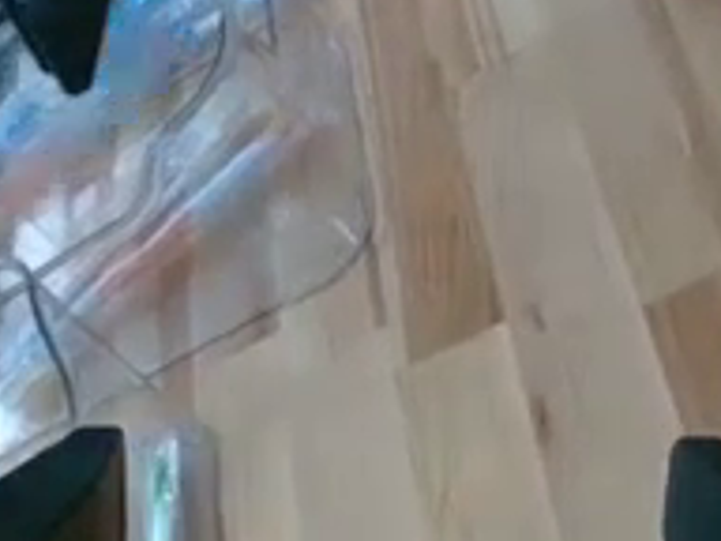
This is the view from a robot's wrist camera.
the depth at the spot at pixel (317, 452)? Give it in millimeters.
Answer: About 433mm
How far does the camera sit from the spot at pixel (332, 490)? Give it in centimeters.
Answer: About 42cm
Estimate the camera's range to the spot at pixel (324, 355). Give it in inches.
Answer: About 18in
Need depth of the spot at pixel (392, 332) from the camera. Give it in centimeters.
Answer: About 44cm
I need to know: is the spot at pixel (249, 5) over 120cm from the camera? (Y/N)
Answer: N
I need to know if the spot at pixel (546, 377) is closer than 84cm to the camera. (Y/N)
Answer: Y
